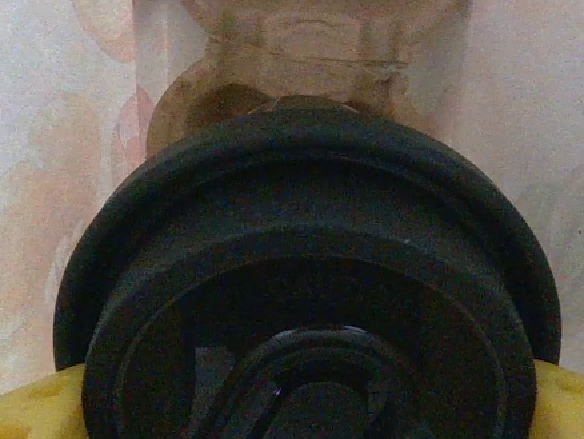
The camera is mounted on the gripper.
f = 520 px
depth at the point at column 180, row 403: 0.078 m
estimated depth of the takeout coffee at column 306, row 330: 0.073 m
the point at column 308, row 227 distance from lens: 0.066 m
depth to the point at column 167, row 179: 0.079 m
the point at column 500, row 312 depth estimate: 0.071 m
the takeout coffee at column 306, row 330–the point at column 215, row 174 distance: 0.027 m
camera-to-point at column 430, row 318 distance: 0.073 m
